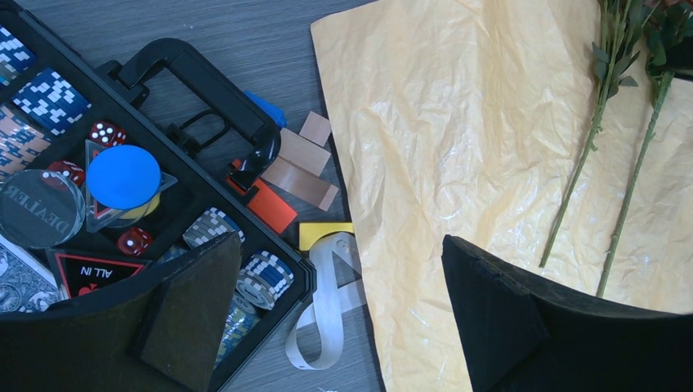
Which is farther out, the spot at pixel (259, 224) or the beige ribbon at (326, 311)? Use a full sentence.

As for the spot at pixel (259, 224) and the beige ribbon at (326, 311), the farther away is the beige ribbon at (326, 311).

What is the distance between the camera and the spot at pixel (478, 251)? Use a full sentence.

From the lens, the spot at pixel (478, 251) is about 12.0 cm away.

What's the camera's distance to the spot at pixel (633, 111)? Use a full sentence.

The camera depth at the spot at pixel (633, 111) is 40.2 cm.

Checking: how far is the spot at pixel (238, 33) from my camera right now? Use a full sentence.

The spot at pixel (238, 33) sits 34.0 cm from the camera.

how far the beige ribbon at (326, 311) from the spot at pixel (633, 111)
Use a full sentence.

As the crow flies, the beige ribbon at (326, 311) to the spot at pixel (633, 111) is 41.3 cm.

